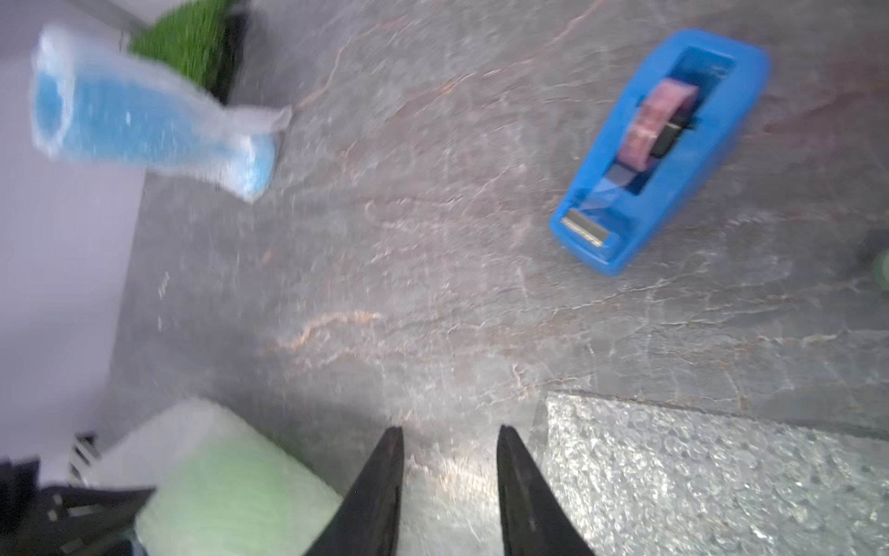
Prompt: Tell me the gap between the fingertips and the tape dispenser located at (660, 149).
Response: around 0.166 meters

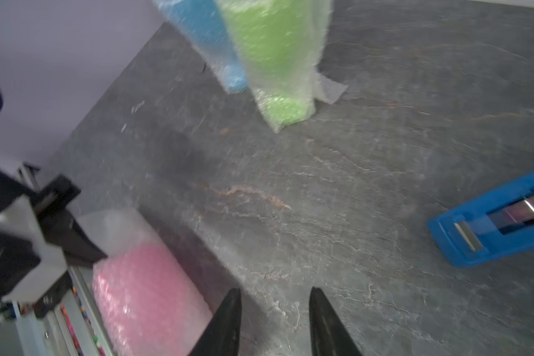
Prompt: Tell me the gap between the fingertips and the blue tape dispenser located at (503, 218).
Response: around 0.239 meters

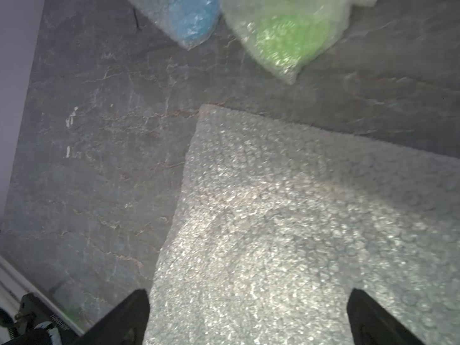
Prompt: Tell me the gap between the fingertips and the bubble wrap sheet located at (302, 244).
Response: around 0.128 meters

